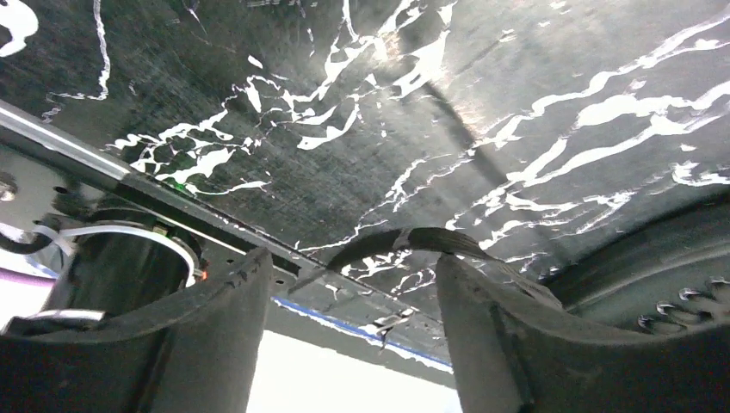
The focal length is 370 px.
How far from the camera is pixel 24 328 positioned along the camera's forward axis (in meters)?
0.15

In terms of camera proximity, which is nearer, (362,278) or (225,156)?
(225,156)

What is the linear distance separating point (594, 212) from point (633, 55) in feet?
0.35

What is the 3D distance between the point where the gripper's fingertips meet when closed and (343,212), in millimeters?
72

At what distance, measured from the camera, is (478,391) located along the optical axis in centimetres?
9.6

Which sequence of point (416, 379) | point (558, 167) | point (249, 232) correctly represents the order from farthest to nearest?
point (416, 379), point (249, 232), point (558, 167)

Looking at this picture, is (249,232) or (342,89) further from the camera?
(249,232)

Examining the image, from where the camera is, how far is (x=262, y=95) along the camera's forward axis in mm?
157

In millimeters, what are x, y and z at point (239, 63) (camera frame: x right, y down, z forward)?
(-47, -58, 146)

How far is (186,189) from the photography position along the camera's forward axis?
0.659ft

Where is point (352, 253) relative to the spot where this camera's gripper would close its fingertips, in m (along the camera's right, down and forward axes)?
(-0.002, 0.012, 0.103)

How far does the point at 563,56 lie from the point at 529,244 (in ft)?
0.45

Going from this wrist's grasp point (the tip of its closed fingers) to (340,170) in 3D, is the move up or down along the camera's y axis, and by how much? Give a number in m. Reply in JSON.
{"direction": "up", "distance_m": 0.038}

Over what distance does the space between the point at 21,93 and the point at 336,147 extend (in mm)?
134

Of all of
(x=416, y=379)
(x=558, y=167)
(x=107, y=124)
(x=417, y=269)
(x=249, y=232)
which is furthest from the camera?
(x=416, y=379)

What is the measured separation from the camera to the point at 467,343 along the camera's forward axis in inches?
4.10

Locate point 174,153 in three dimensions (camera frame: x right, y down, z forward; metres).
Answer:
(-0.090, -0.028, 0.181)

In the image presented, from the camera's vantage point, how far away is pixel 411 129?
172 millimetres

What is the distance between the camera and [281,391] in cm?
43.7

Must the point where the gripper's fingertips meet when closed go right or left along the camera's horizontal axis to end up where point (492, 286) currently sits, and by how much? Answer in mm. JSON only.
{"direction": "right", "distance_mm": 39}

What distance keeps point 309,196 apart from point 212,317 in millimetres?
124

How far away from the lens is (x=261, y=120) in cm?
16.7

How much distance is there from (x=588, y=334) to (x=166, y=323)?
8.0cm

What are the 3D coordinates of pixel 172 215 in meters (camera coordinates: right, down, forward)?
(-0.108, 0.003, 0.216)

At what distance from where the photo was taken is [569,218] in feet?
0.74

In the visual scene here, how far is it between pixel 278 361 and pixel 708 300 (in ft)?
1.27

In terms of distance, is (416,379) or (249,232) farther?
(416,379)
